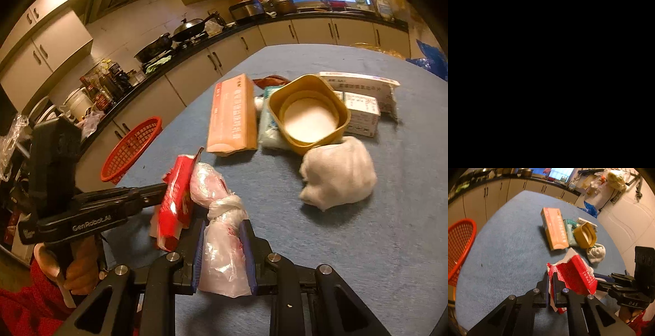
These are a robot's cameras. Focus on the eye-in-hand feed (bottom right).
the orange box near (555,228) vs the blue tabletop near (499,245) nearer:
the blue tabletop
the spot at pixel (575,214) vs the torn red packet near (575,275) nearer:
the torn red packet near (575,275)
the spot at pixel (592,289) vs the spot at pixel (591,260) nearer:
the spot at pixel (592,289)
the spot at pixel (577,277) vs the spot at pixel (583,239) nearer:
the spot at pixel (577,277)
